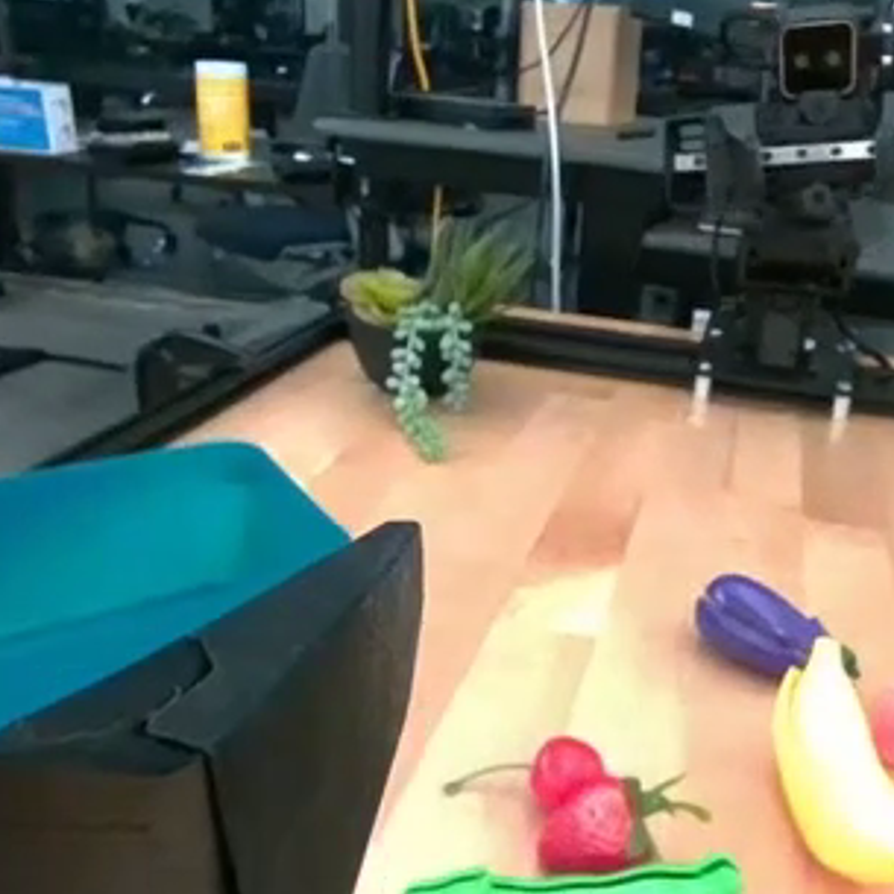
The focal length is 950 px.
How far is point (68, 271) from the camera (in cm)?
375.8
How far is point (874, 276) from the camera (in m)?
0.953
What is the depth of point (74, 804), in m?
0.046
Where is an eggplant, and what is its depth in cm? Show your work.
Pixel: (751, 625)
Edges: (733, 659), (777, 593)
Apparent size = sqrt((777 - 733)^2 + (659 - 593)^2) = 79 px
Real size ≈ 3.3 cm
Depth = focal length * real size / apparent size = 950 * 3.3 / 79 = 39.7 cm
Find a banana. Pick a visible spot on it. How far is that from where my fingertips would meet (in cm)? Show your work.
Where the fingertips would meet: at (668, 571), depth ≈ 11.0 cm
Banana: at (869, 836), depth ≈ 28.0 cm
Ahead = object depth - fingertip depth = 28.0 - 11.0 = 17.0 cm
Right of the fingertips ≈ 7.5 cm
Down from the fingertips ≈ 10.9 cm
Total distance = sqrt(ahead^2 + right^2 + down^2) = sqrt(17.0^2 + 7.5^2 + 10.9^2) = 21.5 cm
